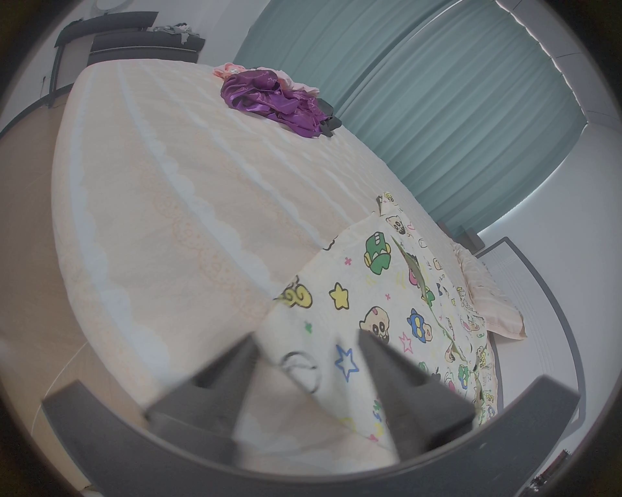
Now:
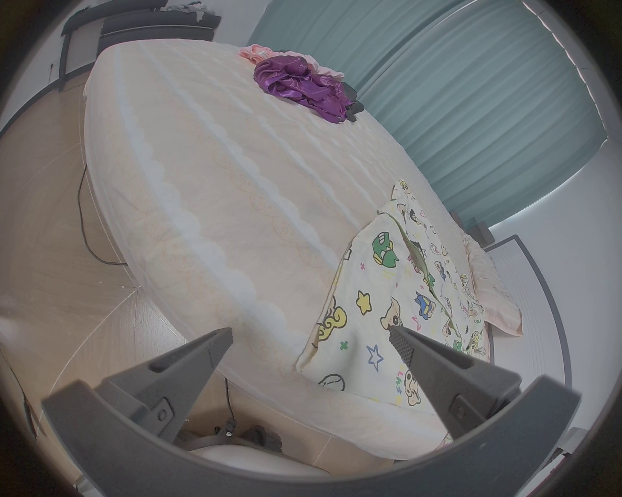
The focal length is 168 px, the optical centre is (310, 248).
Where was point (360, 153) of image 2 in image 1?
[336, 167]
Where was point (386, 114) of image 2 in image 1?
[367, 130]
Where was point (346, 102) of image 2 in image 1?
[321, 116]
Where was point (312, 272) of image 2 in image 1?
[253, 325]
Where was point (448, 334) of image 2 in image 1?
[452, 360]
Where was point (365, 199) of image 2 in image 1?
[340, 216]
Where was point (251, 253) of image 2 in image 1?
[162, 303]
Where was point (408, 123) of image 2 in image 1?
[388, 137]
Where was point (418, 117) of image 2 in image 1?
[397, 131]
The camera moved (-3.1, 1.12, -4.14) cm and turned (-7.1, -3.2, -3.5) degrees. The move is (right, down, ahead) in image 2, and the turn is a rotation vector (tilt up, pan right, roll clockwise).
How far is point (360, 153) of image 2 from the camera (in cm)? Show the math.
Match in image 1: (336, 167)
Lens distortion: too large to triangulate
Estimated depth ≈ 34.4 cm
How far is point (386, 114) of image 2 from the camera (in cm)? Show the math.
Match in image 1: (367, 130)
Lens distortion: too large to triangulate
Estimated depth ≈ 111.1 cm
